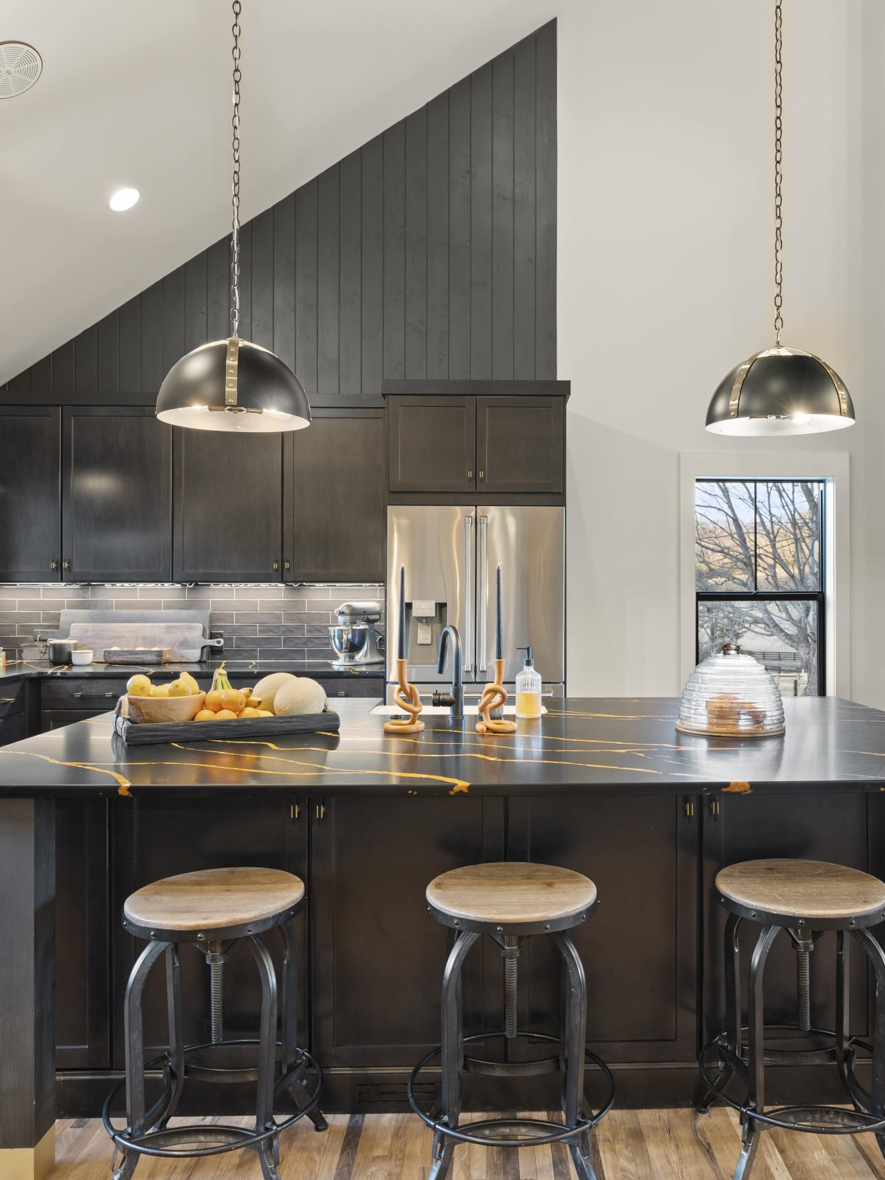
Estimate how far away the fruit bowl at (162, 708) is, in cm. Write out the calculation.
Endpoints: (120, 709), (203, 707)
Real size ≈ 22.4 cm
Apparent size = √((203 − 120)² + (709 − 707)²) = 83 px
Focal length ≈ 910 px
Depth = focal length × real size / apparent size = 910 × 22.4 / 83 = 245.6 cm
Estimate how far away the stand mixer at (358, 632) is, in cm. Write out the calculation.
Endpoints: (350, 601), (350, 662)
Real size ≈ 33.7 cm
Apparent size = 662 − 601 = 61 px
Depth = focal length × real size / apparent size = 910 × 33.7 / 61 = 502.7 cm
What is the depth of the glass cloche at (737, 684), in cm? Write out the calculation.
Endpoints: (679, 708), (783, 709)
Real size ≈ 28.8 cm
Apparent size = √((783 − 679)² + (709 − 708)²) = 104 px
Depth = focal length × real size / apparent size = 910 × 28.8 / 104 = 252.0 cm
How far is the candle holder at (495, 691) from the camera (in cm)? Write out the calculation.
Endpoints: (496, 657), (495, 733)
Real size ≈ 21.7 cm
Apparent size = √((496 − 495)² + (733 − 657)²) = 76 px
Depth = focal length × real size / apparent size = 910 × 21.7 / 76 = 259.8 cm
